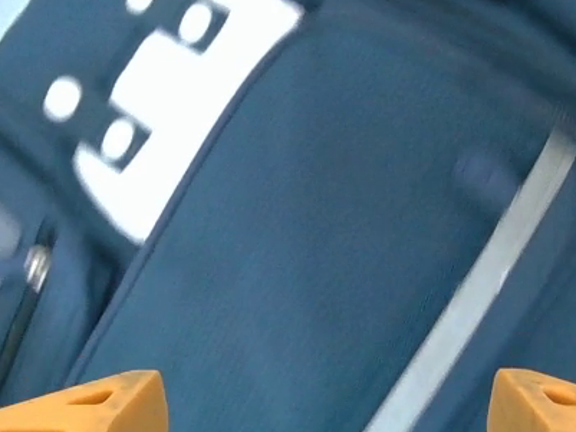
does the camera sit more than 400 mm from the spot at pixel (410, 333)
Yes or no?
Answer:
No.
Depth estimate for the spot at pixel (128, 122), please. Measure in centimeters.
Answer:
About 24.5 cm.
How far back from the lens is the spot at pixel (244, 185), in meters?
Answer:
Its depth is about 0.209 m.
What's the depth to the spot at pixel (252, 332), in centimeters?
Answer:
Somewhere near 19.1 cm.
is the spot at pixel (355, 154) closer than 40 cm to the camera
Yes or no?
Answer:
Yes.
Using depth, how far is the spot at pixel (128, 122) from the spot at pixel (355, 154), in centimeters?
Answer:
Straight line: 10.7 cm.
